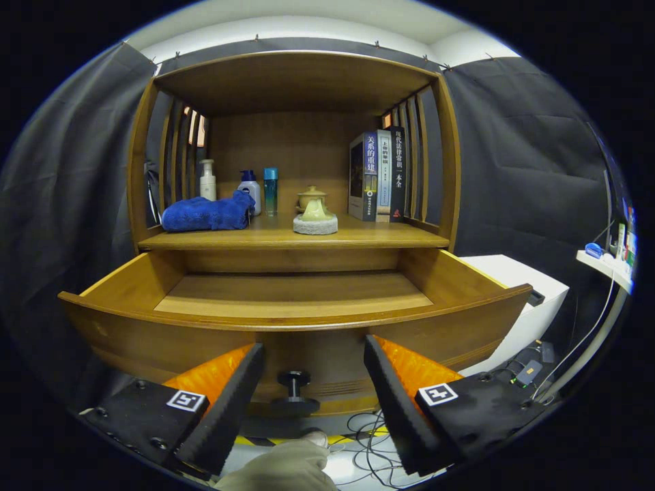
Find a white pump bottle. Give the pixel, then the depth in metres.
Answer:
(207, 180), 0.509 metres

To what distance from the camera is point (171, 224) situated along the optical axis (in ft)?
1.105

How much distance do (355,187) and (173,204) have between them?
43.9cm

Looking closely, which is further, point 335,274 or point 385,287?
point 335,274

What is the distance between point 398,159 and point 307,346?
495mm

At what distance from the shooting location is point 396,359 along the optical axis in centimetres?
10.5

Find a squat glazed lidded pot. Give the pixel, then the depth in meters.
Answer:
[314,202], 0.366 meters

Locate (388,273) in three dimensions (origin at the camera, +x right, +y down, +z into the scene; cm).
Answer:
(13.7, 7.1, 48.3)

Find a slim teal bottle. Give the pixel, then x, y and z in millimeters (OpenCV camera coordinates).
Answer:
(271, 191), at (-146, -163, 561)

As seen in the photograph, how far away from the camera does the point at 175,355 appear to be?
0.398 feet

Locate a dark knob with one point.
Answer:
(294,391)

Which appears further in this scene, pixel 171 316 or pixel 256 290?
pixel 256 290

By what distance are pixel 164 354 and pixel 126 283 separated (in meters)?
0.206

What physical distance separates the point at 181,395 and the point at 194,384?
0.066ft

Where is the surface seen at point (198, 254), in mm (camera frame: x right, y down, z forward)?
(-280, 21, 428)

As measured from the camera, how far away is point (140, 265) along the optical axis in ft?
0.884

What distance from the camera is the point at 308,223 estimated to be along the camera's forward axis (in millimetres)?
351

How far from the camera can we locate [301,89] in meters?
0.409

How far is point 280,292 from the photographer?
1.278 feet

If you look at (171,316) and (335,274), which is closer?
(171,316)

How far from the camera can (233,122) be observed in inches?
21.24

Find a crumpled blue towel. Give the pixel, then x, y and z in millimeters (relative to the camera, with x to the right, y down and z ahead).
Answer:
[207,213], at (-210, -68, 351)
